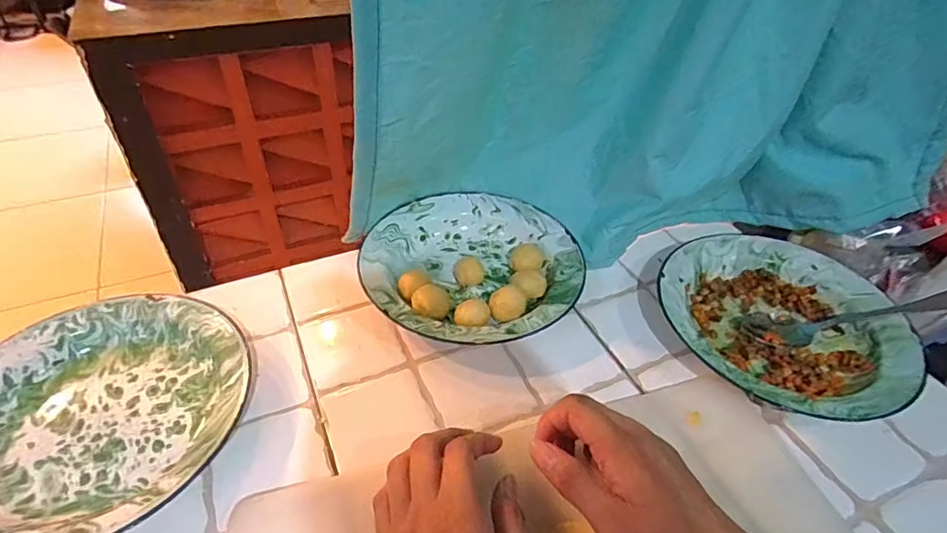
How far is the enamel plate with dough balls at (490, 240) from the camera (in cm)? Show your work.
Endpoints: (357, 268), (587, 268)
Actual span ≈ 22.9 cm
Span in the image = 587 - 357 = 230 px
Focal length ≈ 520 px
Depth = focal length × actual span / span in the image = 520 × 22.9 / 230 = 51.8 cm
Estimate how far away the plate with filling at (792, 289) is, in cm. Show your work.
Endpoints: (659, 268), (923, 389)
Actual span ≈ 26.6 cm
Span in the image = √((923 - 659)² + (389 - 268)²) = 290 px
Depth = focal length × actual span / span in the image = 520 × 26.6 / 290 = 47.7 cm
